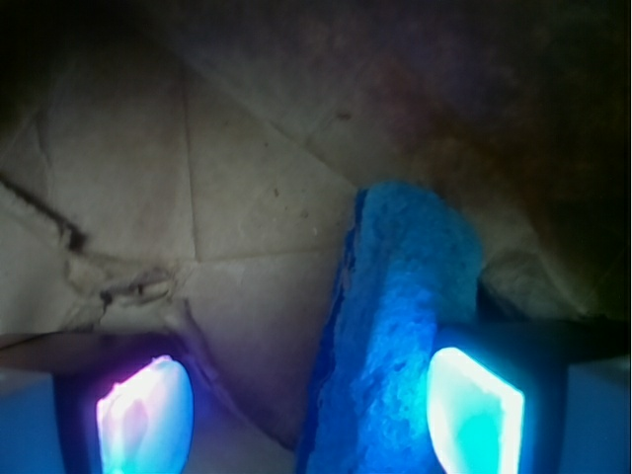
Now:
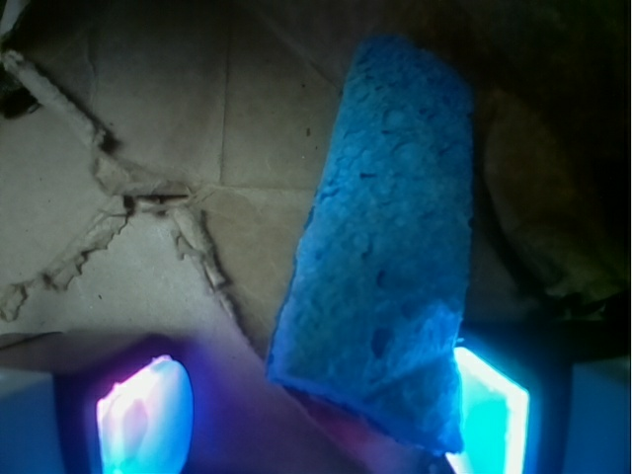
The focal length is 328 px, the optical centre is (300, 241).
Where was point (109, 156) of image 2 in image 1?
[78, 255]
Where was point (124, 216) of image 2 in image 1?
[102, 306]
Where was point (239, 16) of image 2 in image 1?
[191, 78]
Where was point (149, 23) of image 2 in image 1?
[98, 98]
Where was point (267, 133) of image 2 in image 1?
[236, 201]
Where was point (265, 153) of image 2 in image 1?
[237, 222]
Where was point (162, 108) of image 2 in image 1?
[125, 190]
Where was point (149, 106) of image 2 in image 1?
[112, 190]
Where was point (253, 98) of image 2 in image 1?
[217, 165]
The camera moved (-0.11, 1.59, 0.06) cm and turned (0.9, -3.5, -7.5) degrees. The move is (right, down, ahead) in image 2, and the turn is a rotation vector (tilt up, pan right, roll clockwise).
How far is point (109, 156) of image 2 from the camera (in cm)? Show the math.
Match in image 1: (78, 255)
Lens distortion: too large to triangulate
Estimated depth ≈ 6.9 cm
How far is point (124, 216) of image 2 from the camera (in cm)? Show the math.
Match in image 1: (102, 306)
Lens distortion: small
Without the rotation = (102, 306) rotated by (-0.9, 3.5, 7.5) degrees = (121, 285)
Parallax in y = 285 − 216 = 69 px
Pixels from centre = 285 − 241 = 44 px
Depth = (focal length × move down − pixels from centre × move ahead) / parallax = (328 × 1.59 − 44 × 0.06) / 69 = (521.52 − 2.64) / 69 = 518.88 / 69 = 7.5 cm
